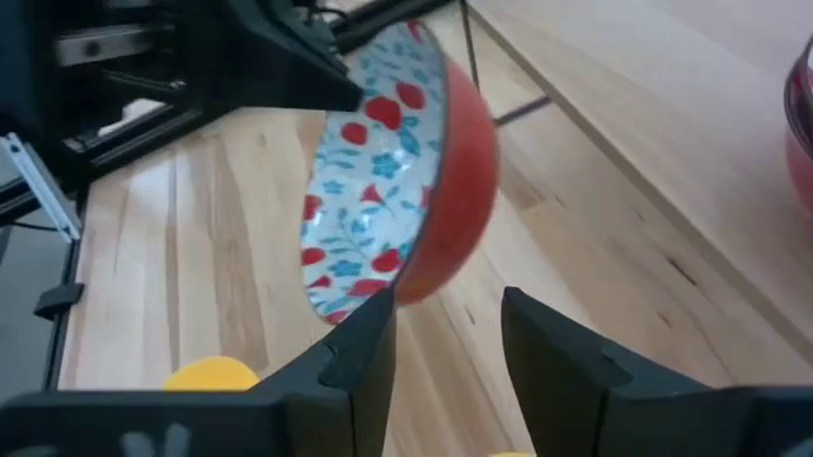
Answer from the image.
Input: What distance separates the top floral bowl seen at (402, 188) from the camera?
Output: 19.8 centimetres
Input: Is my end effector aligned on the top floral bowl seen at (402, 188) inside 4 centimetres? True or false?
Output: true
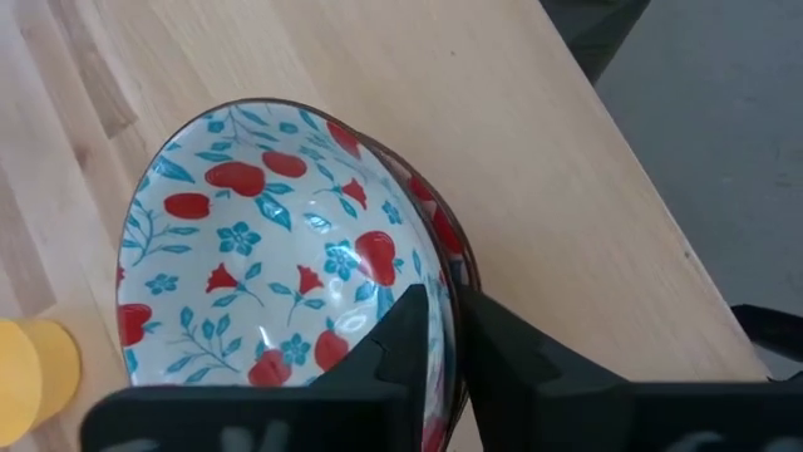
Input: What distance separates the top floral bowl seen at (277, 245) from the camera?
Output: 14.6 centimetres
